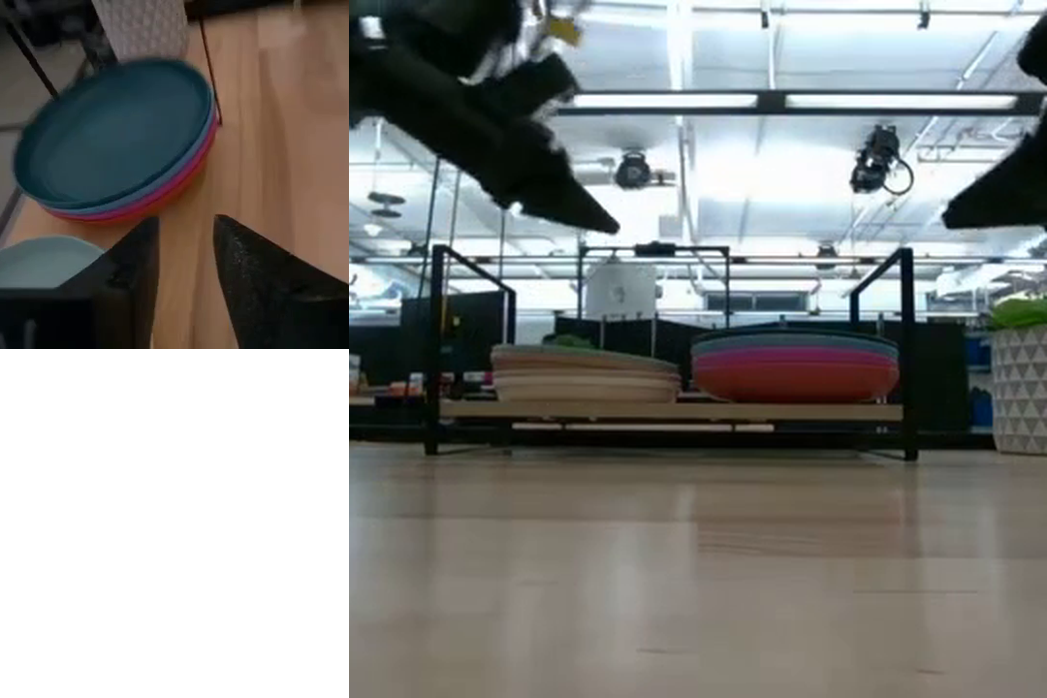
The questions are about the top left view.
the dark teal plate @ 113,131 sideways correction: Left 6.1 centimeters
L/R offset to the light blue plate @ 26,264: Left 12.2 centimeters
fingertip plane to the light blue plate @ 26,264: 11.8 centimeters
